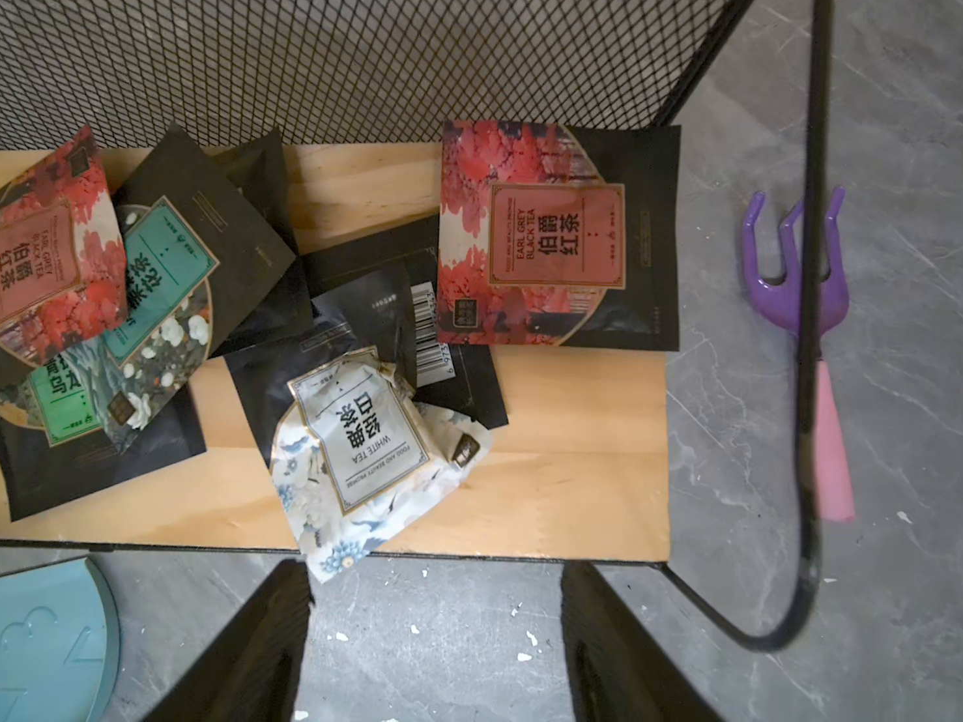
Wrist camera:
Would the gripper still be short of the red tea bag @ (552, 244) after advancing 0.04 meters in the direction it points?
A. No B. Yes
B
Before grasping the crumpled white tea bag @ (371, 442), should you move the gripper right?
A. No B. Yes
A
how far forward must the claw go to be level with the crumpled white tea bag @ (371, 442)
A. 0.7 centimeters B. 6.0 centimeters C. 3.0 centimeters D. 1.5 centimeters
B
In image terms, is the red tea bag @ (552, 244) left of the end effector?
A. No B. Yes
A
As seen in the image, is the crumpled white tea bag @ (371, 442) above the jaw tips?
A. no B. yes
B
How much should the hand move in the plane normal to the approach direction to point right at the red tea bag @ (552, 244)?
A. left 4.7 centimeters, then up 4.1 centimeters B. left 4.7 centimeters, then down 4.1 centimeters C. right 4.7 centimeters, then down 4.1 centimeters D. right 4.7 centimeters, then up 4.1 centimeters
D
